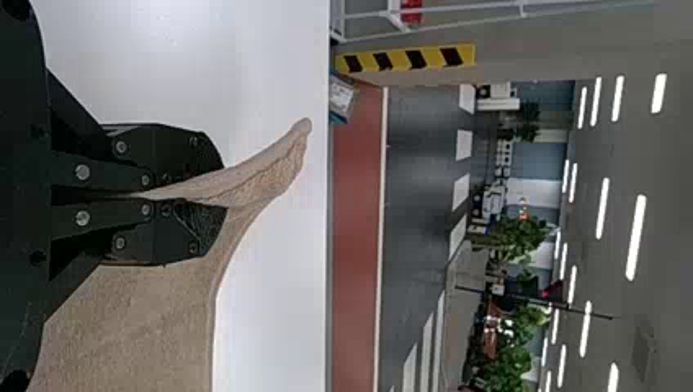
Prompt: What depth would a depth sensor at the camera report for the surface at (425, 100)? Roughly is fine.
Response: 4.3 m

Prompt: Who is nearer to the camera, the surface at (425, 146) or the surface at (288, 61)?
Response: The surface at (288, 61)

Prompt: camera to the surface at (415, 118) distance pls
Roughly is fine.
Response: 4.0 m

